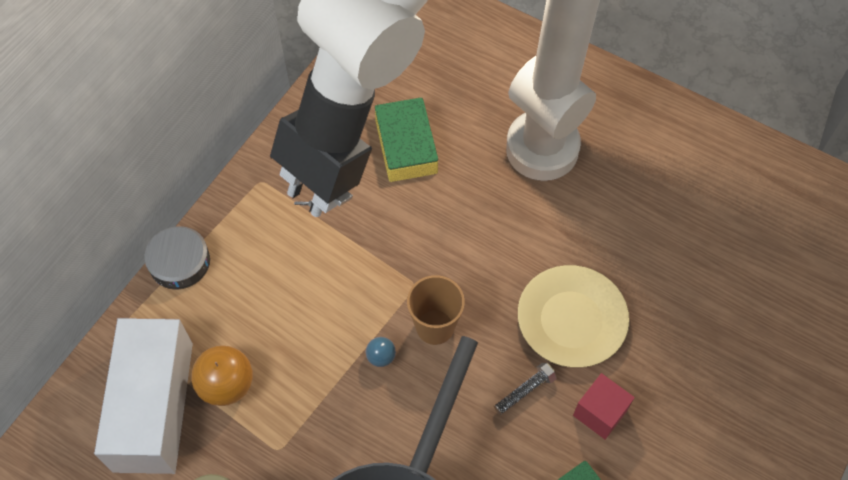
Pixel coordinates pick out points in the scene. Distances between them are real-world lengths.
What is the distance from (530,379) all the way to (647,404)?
0.16m

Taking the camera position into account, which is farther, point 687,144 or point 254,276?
point 687,144

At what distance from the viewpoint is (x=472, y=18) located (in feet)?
5.39

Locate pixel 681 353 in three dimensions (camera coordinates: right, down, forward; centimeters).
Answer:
(34.4, 15.2, 137.7)

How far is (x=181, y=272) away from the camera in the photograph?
4.573ft

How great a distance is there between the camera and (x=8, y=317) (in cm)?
178.0

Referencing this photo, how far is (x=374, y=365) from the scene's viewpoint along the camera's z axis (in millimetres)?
1350

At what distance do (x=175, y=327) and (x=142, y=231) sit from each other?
79.4 centimetres

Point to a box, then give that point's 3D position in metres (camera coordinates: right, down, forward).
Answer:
[144,396], at (-0.342, 0.192, 1.261)

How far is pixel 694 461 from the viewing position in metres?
1.31

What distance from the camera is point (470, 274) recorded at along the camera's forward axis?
143.2 centimetres

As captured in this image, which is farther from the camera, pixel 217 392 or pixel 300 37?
pixel 300 37

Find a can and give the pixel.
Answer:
(177, 257)

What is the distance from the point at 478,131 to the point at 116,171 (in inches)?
28.08

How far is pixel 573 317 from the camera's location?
4.583 ft

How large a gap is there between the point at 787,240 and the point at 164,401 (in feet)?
2.88

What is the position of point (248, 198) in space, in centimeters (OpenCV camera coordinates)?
(-25.4, -6.0, 148.8)

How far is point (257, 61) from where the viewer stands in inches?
83.91
